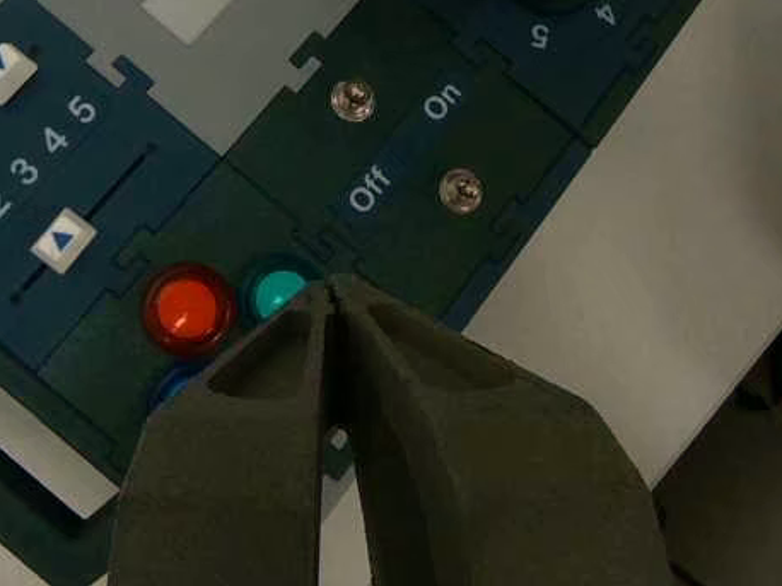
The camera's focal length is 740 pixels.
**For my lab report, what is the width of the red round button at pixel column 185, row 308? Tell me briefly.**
3.0 cm, roughly.

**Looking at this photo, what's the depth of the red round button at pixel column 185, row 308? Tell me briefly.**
25.4 cm.

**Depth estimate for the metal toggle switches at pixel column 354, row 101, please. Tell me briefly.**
Close to 28.4 cm.

